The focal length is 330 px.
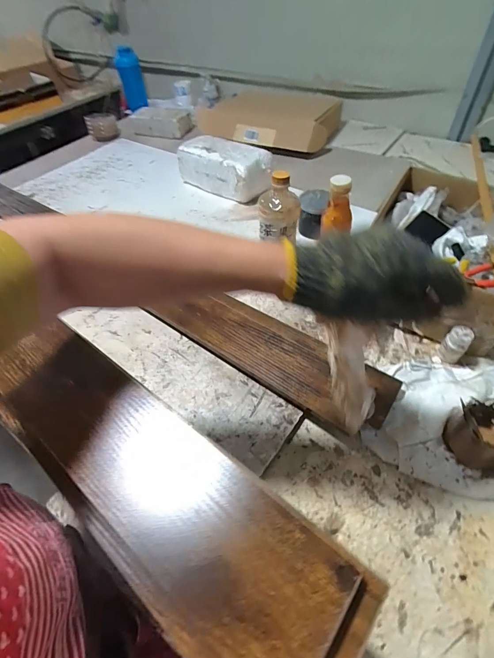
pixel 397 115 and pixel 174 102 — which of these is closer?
pixel 397 115

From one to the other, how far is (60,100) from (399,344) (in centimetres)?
217.3

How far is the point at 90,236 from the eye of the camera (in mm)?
243

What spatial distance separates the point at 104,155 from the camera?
115.8cm

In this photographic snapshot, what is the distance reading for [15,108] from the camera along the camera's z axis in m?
1.746

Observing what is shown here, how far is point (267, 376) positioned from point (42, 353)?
29.2cm

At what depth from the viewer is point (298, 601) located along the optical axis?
0.200 m

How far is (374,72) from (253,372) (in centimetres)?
117.6

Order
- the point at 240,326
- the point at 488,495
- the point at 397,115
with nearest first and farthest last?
the point at 488,495
the point at 240,326
the point at 397,115

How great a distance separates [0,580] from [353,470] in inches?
15.12

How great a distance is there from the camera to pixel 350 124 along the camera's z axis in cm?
119.0

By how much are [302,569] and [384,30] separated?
1338mm

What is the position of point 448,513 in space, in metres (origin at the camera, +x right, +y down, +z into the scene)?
(0.242, 0.222, 0.399)

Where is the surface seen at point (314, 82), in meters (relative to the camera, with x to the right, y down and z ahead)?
(0.223, -0.808, 1.089)

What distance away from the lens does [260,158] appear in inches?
31.80

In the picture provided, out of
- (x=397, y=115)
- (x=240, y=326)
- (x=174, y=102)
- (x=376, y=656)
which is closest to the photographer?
(x=376, y=656)

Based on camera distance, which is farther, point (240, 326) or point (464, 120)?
point (464, 120)

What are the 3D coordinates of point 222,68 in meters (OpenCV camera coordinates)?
(-0.098, -1.064, 1.355)

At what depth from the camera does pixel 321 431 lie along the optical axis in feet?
1.551

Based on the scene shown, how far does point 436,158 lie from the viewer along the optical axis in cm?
102.9

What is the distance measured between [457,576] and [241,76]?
63.64 inches

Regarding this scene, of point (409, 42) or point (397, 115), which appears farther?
point (397, 115)

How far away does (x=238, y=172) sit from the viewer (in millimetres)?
785
